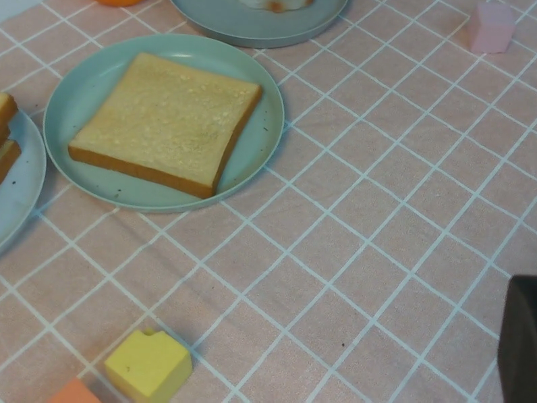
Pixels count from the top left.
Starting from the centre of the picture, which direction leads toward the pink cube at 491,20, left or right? right
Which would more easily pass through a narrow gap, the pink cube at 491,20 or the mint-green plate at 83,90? the pink cube
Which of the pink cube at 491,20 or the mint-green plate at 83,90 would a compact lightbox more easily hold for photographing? the pink cube
